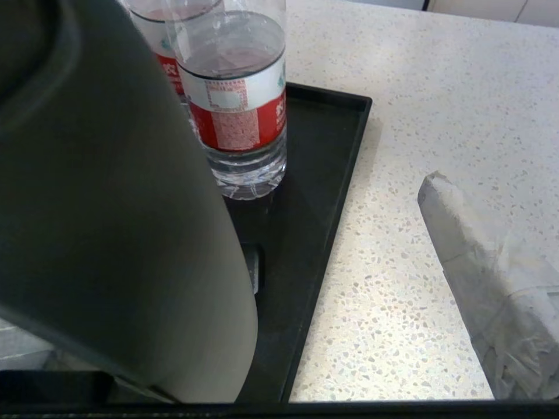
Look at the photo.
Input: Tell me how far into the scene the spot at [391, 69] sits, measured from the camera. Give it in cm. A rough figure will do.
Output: approximately 37 cm
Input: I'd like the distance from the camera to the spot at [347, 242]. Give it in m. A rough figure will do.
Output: approximately 0.27 m
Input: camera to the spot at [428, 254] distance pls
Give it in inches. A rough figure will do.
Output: approximately 10 in
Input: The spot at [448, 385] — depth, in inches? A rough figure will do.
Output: approximately 9 in
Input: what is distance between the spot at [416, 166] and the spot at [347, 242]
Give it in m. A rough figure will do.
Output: approximately 0.09 m
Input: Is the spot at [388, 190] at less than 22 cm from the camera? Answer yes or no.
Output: no
